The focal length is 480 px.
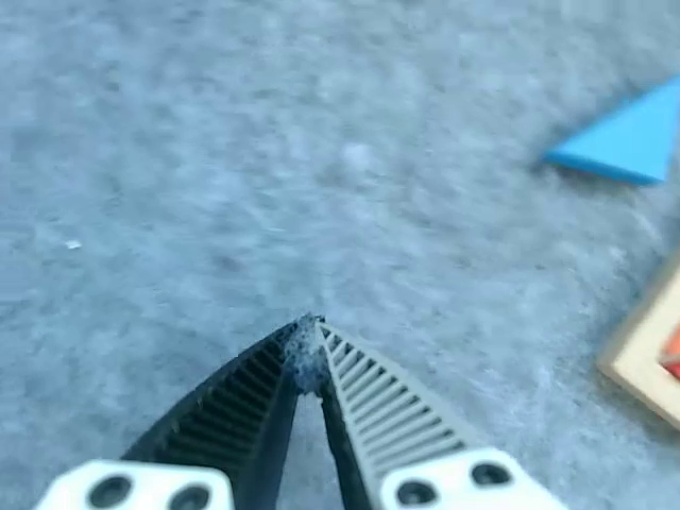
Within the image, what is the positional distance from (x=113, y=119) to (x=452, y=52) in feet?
0.317

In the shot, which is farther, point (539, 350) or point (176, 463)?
point (539, 350)

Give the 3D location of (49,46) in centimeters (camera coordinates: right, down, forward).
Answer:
(-8.0, -5.8, 13.2)

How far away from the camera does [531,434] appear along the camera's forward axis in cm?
13.3

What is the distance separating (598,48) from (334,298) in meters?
0.108

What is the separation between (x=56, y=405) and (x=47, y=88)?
8.4 cm

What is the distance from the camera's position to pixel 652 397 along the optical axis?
0.420ft

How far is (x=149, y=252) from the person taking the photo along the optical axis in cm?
12.8

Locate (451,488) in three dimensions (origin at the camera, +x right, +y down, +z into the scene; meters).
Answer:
(0.016, 0.033, 0.070)

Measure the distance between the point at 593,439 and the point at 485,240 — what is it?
63mm

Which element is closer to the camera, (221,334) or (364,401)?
(364,401)

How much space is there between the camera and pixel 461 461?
75 mm

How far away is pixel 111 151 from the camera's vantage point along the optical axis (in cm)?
13.0

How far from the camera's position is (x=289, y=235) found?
0.431 ft

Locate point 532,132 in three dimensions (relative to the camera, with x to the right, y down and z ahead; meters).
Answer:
(0.055, -0.036, 0.139)

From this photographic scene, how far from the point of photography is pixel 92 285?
0.126 m

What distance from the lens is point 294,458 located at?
0.128m

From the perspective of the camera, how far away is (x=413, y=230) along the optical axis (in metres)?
0.134

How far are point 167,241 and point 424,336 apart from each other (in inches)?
2.92

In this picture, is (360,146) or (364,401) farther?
(360,146)

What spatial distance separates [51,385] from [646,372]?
0.155m
